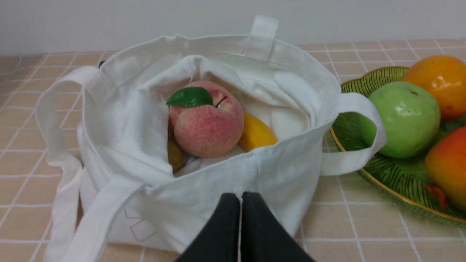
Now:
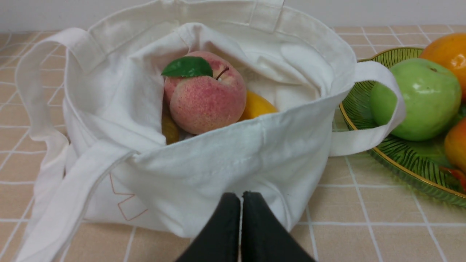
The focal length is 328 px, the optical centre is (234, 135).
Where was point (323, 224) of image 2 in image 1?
[315, 239]
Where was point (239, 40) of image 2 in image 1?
[236, 69]
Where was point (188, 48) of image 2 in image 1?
[190, 78]
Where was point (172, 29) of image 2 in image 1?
[175, 61]
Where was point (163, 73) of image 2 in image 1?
[168, 103]
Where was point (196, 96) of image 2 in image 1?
[198, 124]
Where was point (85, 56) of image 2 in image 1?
[98, 91]
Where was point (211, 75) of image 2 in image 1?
[211, 103]
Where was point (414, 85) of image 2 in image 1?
[397, 108]
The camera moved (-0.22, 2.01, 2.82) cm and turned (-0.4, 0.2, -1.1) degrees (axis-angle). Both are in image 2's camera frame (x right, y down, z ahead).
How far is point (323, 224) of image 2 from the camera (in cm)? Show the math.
In image 1: (315, 239)
Lens distortion: small
Corrected for the turn = (315, 239) rotated by (0.4, -0.2, 1.1) degrees = (312, 238)
Disparity in y = 238 - 224 = 14 px
Pixels from centre = 238 - 135 = 103 px
Depth = (focal length * move down - pixels from centre * move ahead) / disparity = (328 * 2.01 - 103 * 2.82) / 14 = (659.28 - 290.46) / 14 = 368.82 / 14 = 26.3 cm
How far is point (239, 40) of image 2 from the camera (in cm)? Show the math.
In image 1: (236, 69)
Lens distortion: small
Corrected for the turn = (236, 69) rotated by (0.4, -0.2, 1.1) degrees = (236, 67)
Disparity in y = 67 - 40 = 27 px
Pixels from centre = 67 - 135 = -68 px
Depth = (focal length * move down - pixels from centre * move ahead) / disparity = (328 * 2.01 - (-68) * 2.82) / 27 = (659.28 - (-191.76)) / 27 = 851.04 / 27 = 31.5 cm
